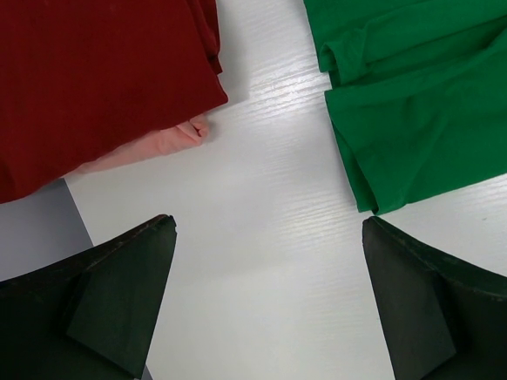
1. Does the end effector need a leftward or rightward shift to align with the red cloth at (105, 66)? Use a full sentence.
From the hand's current position, the red cloth at (105, 66) is to the left.
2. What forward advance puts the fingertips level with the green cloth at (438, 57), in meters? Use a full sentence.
Counting only the direction the gripper points, the green cloth at (438, 57) is ahead of the jaw tips by 0.137 m.
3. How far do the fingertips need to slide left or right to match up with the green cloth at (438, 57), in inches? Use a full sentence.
The sideways correction needed to align the end effector with the green cloth at (438, 57) is 4.6 in to the right.
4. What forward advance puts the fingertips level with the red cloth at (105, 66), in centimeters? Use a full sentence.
In the pointing direction, the distance still to close between the jaws and the red cloth at (105, 66) is 12.3 cm.
